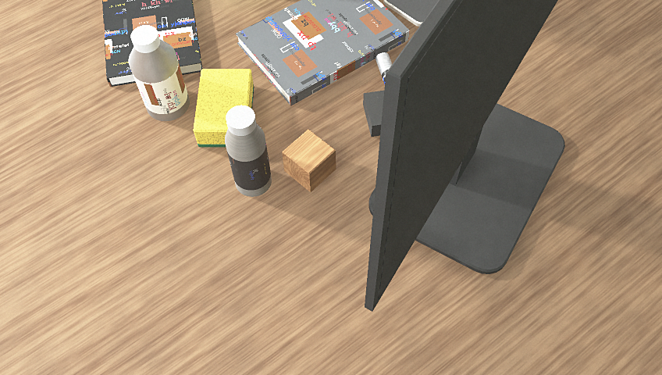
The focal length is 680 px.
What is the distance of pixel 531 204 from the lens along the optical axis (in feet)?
2.57

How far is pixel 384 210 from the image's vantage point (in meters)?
0.44

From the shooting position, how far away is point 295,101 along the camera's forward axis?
87.0cm

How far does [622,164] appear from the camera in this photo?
2.694 feet

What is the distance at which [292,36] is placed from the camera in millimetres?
906

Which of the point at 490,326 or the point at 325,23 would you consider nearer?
the point at 490,326

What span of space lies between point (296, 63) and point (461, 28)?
50.9 cm

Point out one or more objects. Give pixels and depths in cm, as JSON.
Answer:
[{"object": "bottle", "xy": [158, 75], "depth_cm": 78.7}, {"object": "book", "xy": [319, 43], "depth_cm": 89.9}]

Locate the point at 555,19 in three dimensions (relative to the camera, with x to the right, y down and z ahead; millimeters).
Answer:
(309, -231, 942)

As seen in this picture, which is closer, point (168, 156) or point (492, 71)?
point (492, 71)

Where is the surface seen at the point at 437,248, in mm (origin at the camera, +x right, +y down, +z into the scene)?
(118, 68, 757)

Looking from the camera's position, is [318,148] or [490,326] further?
[318,148]

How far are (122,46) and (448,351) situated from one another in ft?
1.86

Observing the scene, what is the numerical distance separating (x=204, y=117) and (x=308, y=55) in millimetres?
166

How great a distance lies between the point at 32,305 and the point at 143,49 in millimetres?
303

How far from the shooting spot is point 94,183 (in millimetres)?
814

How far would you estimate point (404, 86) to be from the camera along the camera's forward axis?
33.8 cm

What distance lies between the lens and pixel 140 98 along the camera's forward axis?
2.884 feet
